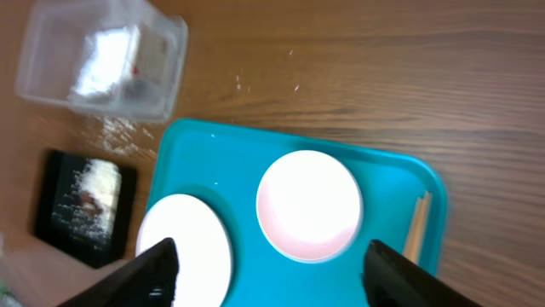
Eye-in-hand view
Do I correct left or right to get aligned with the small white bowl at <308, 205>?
Right.

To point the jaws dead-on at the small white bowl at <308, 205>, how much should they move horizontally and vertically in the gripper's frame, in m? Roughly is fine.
Right by 0.04 m, down by 0.12 m.

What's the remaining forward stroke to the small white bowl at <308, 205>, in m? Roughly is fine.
0.19 m.

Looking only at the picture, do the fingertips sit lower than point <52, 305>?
No.

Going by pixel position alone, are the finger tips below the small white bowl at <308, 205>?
Yes.

